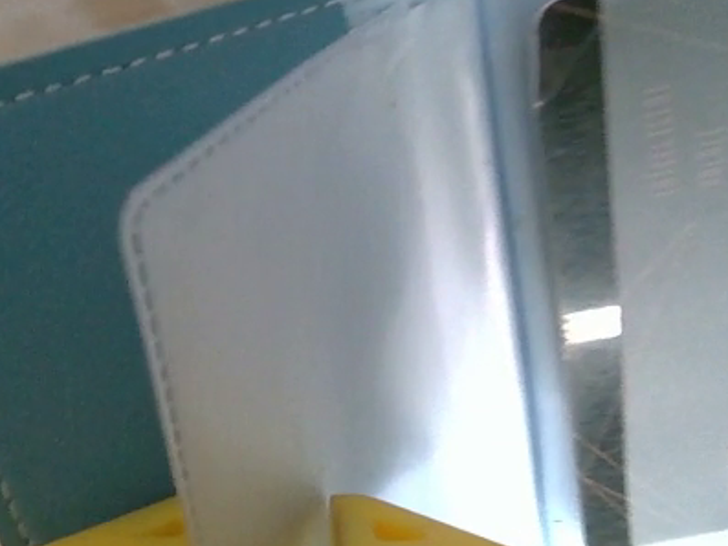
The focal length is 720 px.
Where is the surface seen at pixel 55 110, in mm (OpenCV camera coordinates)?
(-32, -17, 71)

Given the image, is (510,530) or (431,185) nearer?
(431,185)

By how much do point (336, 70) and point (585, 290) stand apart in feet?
0.154

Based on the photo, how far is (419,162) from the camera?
95 millimetres

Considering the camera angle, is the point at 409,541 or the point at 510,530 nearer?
the point at 409,541

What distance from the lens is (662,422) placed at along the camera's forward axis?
114mm

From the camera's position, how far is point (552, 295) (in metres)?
0.103

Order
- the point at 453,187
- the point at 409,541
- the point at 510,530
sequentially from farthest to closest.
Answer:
the point at 510,530
the point at 453,187
the point at 409,541

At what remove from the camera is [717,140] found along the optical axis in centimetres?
9.9

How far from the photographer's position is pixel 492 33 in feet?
0.304

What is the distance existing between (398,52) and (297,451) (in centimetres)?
4.9

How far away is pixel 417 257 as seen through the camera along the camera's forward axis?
0.098 meters

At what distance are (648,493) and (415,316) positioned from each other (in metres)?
0.051

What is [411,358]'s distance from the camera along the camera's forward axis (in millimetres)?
101

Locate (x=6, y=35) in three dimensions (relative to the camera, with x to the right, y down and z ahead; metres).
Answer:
(-0.046, -0.031, 0.088)

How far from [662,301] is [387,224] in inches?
1.65

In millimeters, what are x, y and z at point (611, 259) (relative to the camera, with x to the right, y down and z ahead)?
(33, -2, 102)

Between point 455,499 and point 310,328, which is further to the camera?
point 455,499

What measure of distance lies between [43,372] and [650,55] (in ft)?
0.268

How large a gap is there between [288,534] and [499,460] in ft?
0.149

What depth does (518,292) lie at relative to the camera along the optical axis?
10.5 cm

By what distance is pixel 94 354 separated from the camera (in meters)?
0.078

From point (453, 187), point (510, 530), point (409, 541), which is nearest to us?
point (409, 541)
